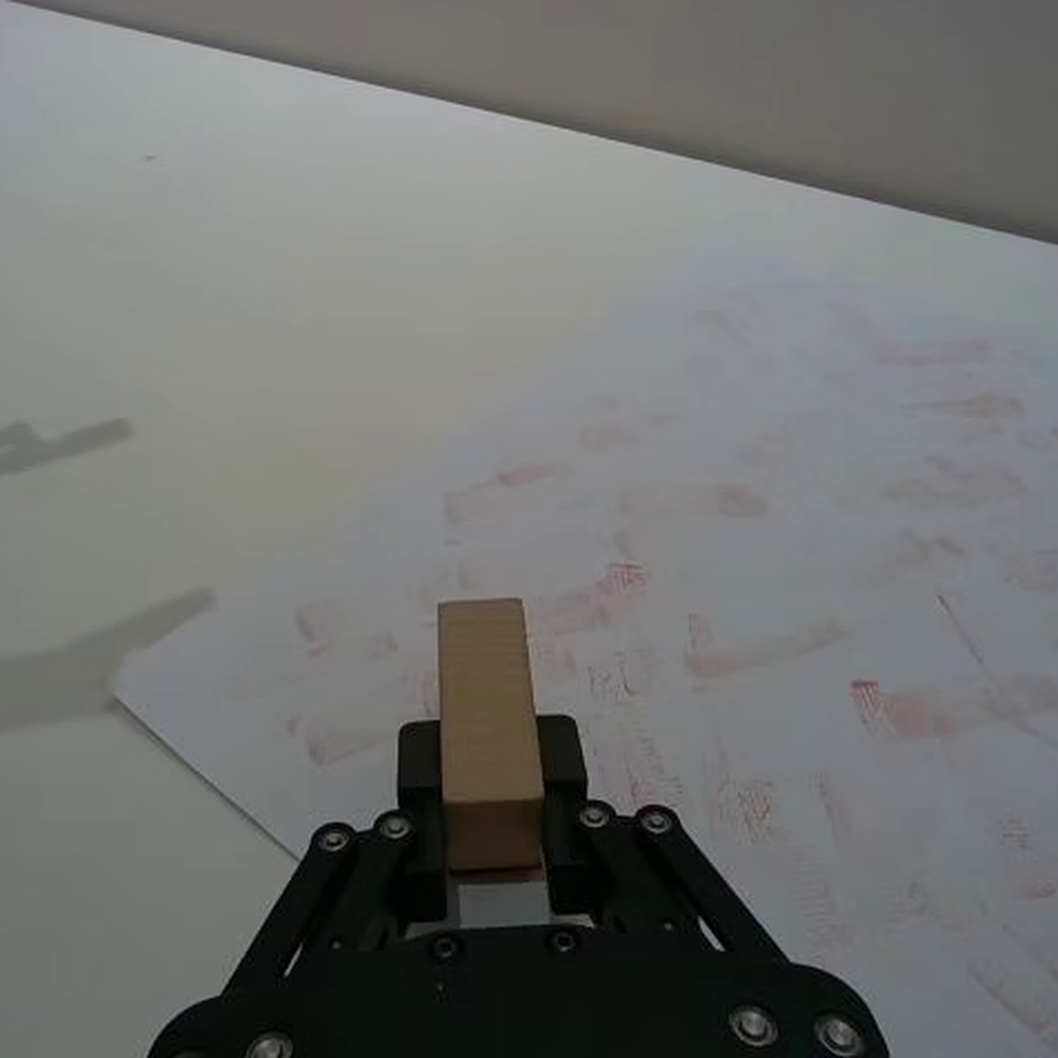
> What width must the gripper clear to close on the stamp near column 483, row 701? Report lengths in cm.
About 1.8 centimetres.
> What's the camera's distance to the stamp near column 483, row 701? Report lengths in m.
Depth: 0.169 metres.
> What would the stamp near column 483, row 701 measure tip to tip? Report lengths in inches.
It's about 2.0 inches long.
